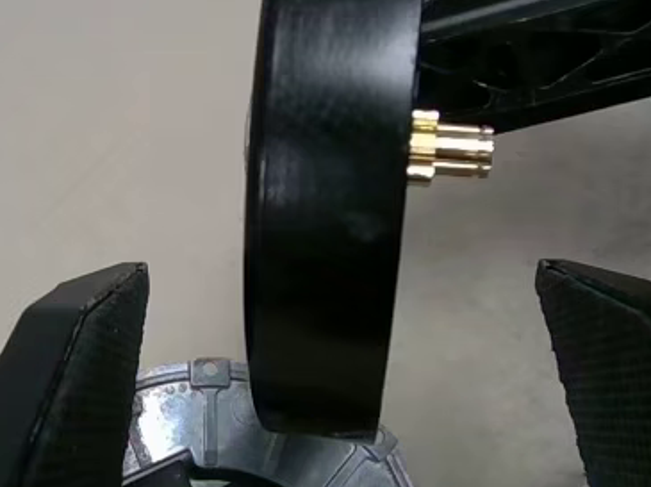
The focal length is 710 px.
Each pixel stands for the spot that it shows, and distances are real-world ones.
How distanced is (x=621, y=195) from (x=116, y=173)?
0.20 metres

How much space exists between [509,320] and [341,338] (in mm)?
138

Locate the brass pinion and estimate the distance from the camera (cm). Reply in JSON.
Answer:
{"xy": [450, 150], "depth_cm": 10.1}

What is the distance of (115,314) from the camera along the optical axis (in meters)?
0.08

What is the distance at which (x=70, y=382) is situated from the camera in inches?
2.63

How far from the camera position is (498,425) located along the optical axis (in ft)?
0.64

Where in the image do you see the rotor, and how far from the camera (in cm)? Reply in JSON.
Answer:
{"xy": [334, 127], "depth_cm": 7.7}

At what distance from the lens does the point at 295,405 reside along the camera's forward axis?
0.300 feet

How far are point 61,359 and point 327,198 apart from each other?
0.107 ft

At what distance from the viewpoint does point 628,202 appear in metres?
0.22

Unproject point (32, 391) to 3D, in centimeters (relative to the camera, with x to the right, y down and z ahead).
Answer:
(-2.7, 1.4, 6.4)

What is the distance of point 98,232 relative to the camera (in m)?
0.28

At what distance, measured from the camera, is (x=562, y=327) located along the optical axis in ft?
0.33

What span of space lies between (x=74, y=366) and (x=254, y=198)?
0.03m

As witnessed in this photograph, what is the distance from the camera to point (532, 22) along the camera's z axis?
116mm

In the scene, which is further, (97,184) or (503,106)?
(97,184)

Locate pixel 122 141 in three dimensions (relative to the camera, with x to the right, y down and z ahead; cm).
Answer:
(-9.2, -4.6, 31.0)

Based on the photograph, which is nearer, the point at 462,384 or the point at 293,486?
the point at 293,486

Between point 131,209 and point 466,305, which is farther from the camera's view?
point 131,209
